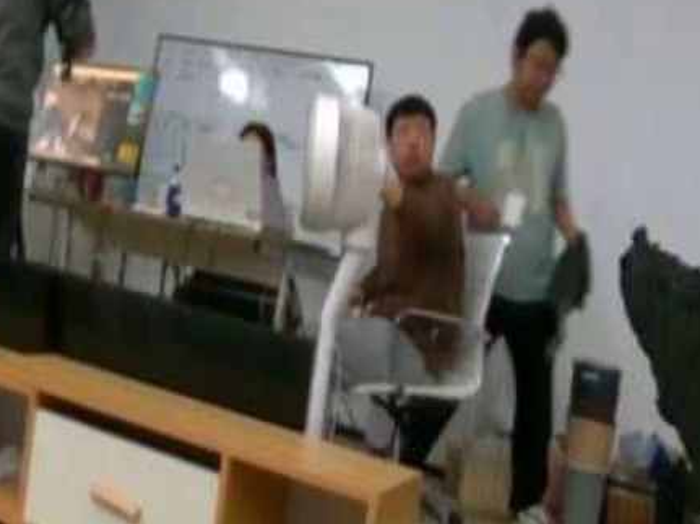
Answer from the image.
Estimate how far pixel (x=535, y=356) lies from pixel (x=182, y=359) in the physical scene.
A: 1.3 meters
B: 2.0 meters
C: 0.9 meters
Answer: B
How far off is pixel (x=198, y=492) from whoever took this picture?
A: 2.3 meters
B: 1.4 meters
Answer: B
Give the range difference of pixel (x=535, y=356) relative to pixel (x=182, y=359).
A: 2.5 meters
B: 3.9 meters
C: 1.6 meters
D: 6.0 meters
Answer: C
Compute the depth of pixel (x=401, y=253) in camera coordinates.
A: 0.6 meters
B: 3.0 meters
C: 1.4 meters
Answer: B
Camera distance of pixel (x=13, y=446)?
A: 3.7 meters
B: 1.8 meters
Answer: B
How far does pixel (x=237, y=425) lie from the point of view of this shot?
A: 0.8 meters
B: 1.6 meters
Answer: B
